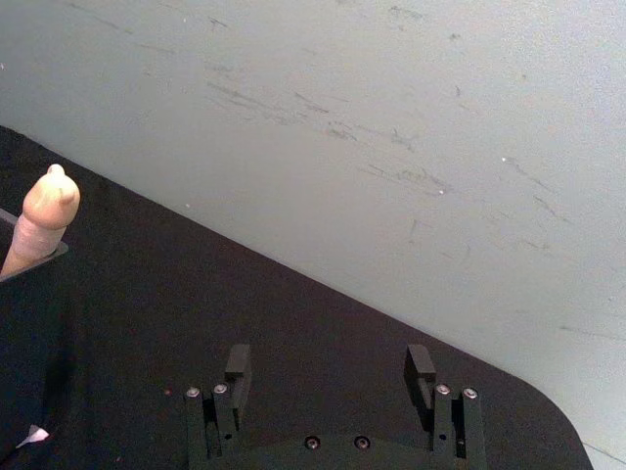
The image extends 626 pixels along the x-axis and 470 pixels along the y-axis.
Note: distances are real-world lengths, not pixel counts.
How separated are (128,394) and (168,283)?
117mm

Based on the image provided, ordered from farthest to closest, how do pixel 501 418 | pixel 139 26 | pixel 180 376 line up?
pixel 139 26
pixel 501 418
pixel 180 376

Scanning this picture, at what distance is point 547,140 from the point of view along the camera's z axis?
1.118ft

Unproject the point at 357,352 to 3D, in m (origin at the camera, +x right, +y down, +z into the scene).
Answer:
(0.044, 0.110, 0.363)

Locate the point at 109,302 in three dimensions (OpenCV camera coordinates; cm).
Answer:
(-16.3, 5.4, 31.0)

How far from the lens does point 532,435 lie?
1.155ft

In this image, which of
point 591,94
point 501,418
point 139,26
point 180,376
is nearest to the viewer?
point 180,376

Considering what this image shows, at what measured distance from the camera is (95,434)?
22.7 centimetres

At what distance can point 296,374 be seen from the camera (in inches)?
12.44

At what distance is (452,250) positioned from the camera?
40.1 cm

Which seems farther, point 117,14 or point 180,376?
point 117,14

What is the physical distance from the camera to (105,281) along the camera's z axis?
1.074 feet

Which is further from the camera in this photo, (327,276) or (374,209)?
(327,276)

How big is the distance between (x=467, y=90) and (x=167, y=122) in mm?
321

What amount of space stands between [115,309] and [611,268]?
17.55 inches

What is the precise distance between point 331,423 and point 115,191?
0.35 m

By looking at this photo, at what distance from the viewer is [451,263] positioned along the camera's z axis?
0.41 meters

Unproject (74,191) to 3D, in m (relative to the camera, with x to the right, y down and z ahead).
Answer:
(-0.091, -0.017, 0.148)

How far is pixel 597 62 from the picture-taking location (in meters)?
0.31

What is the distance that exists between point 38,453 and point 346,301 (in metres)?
0.29

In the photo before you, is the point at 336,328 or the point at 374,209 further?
the point at 374,209

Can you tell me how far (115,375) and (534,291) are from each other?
1.267 ft

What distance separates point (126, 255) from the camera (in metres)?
0.36
